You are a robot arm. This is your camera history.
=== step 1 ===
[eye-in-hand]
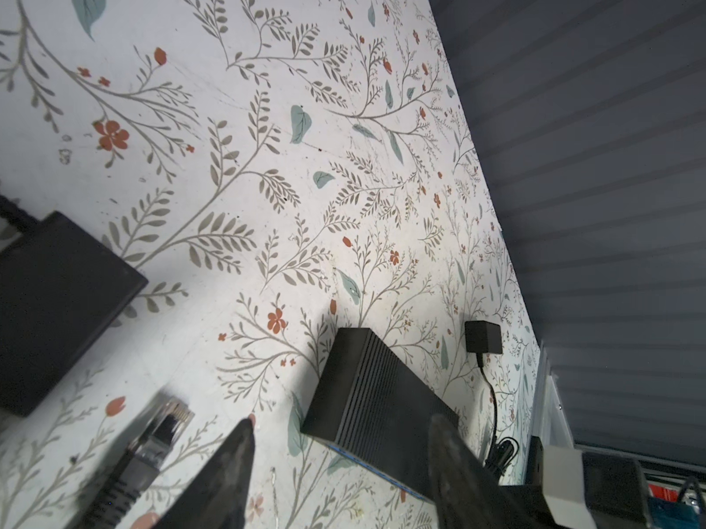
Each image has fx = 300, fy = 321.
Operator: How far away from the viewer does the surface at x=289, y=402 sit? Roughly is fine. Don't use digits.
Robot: seventeen centimetres
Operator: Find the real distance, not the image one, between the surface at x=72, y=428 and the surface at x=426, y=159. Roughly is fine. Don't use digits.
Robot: thirty-seven centimetres
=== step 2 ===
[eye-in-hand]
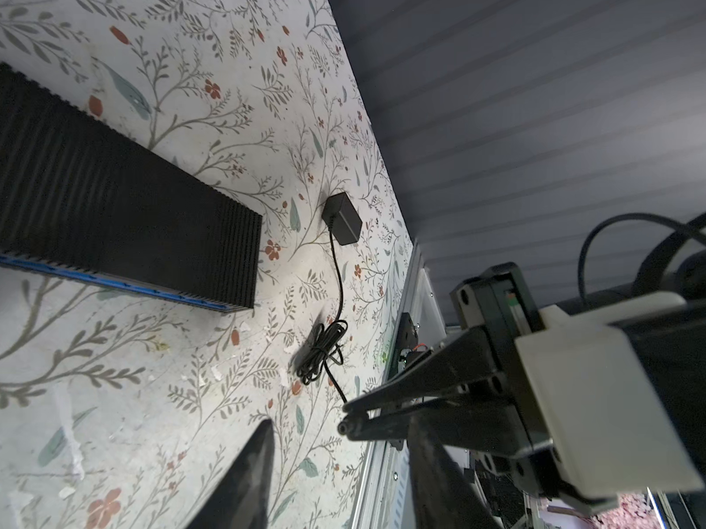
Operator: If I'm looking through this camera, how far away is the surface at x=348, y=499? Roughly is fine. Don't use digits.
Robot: thirty-one centimetres
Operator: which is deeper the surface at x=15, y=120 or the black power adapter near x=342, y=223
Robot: the black power adapter near x=342, y=223
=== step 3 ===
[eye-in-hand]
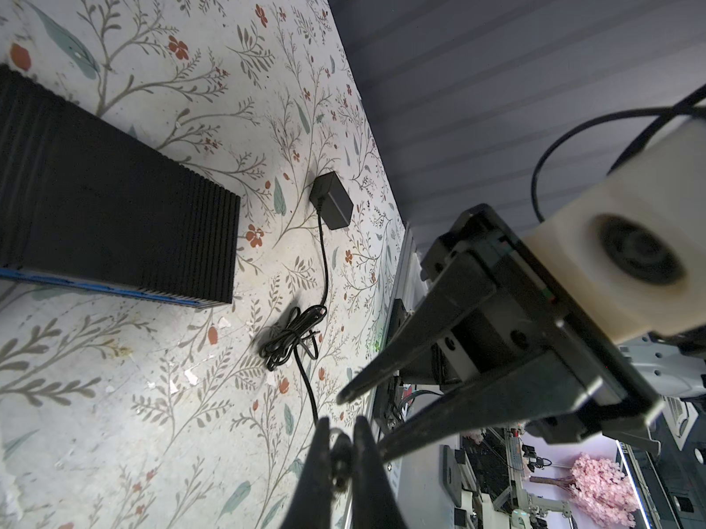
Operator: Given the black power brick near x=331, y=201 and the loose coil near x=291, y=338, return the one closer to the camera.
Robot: the loose coil
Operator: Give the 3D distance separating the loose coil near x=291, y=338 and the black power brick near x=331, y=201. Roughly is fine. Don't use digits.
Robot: fourteen centimetres
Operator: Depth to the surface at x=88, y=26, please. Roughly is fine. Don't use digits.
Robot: fifteen centimetres
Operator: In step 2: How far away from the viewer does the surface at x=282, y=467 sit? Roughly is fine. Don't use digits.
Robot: twenty-three centimetres
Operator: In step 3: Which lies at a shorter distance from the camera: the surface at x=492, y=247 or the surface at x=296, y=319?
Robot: the surface at x=492, y=247
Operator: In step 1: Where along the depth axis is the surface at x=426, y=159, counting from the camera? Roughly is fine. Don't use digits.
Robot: thirty-six centimetres
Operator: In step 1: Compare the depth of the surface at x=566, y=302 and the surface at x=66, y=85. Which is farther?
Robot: the surface at x=566, y=302
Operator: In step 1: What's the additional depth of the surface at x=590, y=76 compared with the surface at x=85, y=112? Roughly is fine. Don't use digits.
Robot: thirty-two centimetres
